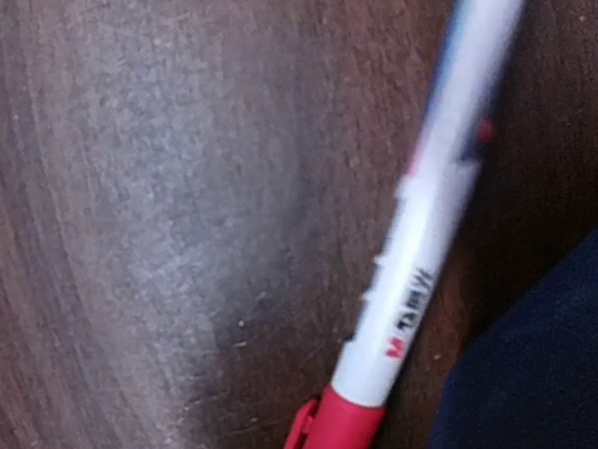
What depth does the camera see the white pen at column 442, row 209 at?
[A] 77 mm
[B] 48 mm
A

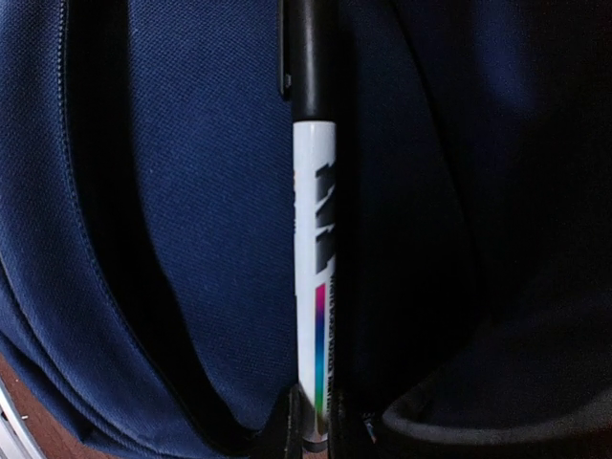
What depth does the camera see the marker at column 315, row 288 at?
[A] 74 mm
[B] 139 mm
A

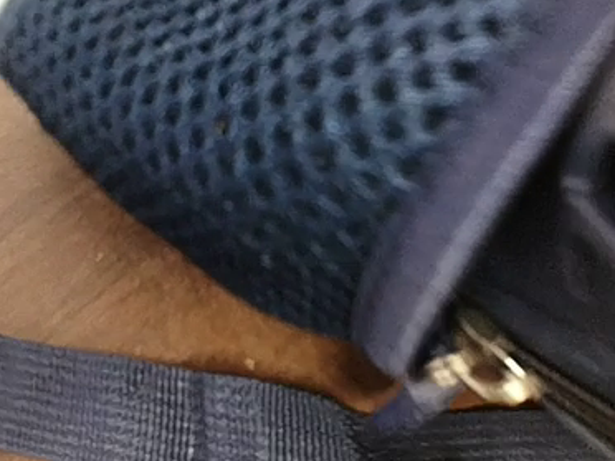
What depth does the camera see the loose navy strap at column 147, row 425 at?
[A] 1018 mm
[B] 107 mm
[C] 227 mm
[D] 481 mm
B

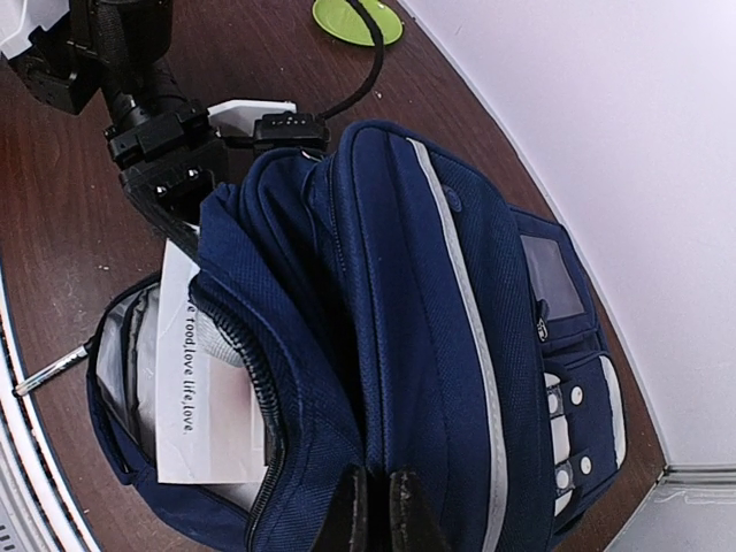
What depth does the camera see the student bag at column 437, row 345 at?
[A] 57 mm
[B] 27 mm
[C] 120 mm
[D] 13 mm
C

